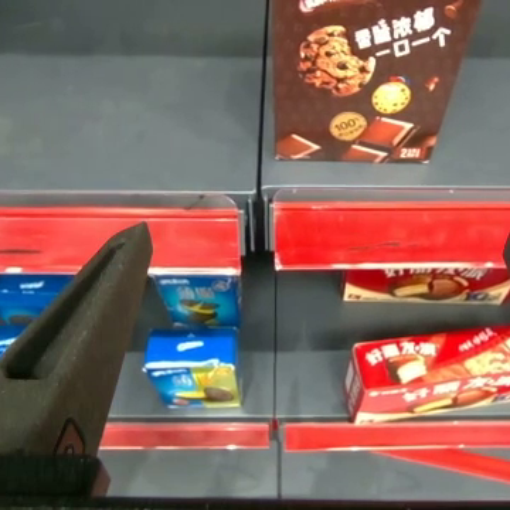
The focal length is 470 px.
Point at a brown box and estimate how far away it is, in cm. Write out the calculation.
Pixel: (367, 54)
Edges: (274, 81), (454, 81)
Size in the image = 454 − 274 = 180 px
True size ≈ 9.0 cm
Depth = focal length × true size ÷ size in the image = 470 × 9.0 ÷ 180 = 23.5 cm
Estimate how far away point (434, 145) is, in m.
0.265
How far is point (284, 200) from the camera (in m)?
0.266
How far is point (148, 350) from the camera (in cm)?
49.2
